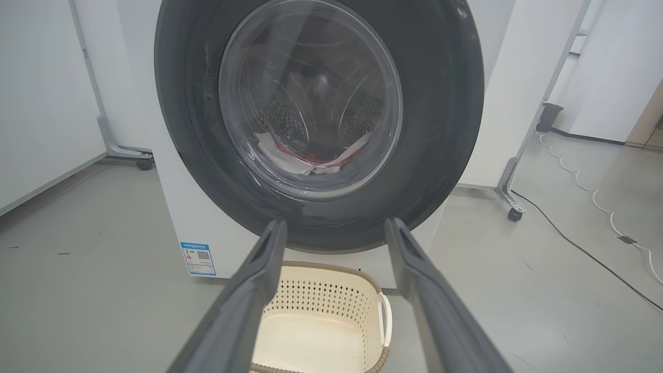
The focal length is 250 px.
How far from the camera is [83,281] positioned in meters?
0.564

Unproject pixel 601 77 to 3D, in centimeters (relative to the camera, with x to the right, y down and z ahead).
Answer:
(234.0, -91.5, 205.2)

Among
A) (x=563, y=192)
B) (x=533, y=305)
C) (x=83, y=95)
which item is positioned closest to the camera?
(x=533, y=305)

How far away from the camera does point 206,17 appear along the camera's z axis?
12.91 inches

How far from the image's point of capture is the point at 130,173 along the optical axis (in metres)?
0.998

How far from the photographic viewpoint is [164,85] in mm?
363

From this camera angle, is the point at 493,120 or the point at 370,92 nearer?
the point at 370,92

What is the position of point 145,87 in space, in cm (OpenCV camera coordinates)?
(-28.5, -14.9, 38.3)

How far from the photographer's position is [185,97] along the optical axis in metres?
0.375

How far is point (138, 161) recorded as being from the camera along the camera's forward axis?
1.047m

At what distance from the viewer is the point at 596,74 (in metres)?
2.045

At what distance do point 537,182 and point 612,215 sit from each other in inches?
13.27

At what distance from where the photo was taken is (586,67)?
2.115 metres

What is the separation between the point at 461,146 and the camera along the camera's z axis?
31.4 centimetres

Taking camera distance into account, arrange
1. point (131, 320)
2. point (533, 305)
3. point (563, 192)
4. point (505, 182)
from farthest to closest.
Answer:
point (563, 192) > point (505, 182) > point (533, 305) > point (131, 320)

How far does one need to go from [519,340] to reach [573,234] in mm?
675

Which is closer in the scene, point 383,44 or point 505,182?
point 383,44

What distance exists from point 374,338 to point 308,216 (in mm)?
244

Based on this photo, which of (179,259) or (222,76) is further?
(179,259)

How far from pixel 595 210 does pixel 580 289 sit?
680mm

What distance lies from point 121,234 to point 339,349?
674 millimetres

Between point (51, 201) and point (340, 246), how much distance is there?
1031mm

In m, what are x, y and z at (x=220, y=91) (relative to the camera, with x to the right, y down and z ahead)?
(-0.171, -0.143, 0.396)
